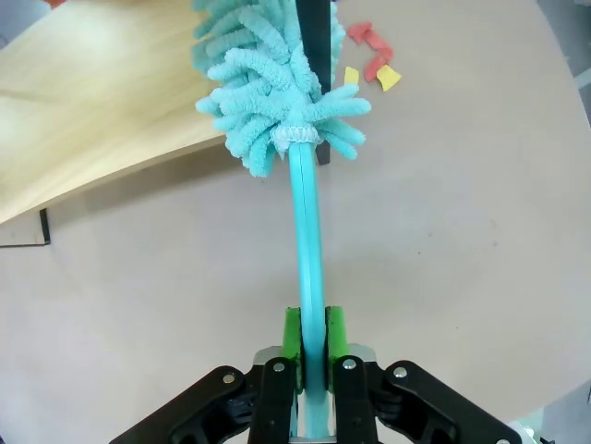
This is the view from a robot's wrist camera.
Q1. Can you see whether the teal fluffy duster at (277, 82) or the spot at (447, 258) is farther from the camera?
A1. The spot at (447, 258)

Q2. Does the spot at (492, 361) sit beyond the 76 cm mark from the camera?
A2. No

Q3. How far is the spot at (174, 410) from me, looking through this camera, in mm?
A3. 85 mm

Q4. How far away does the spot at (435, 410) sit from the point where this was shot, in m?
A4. 0.079 m

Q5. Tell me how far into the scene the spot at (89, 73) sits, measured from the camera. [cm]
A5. 20.8 cm

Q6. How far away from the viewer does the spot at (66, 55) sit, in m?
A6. 0.210 m

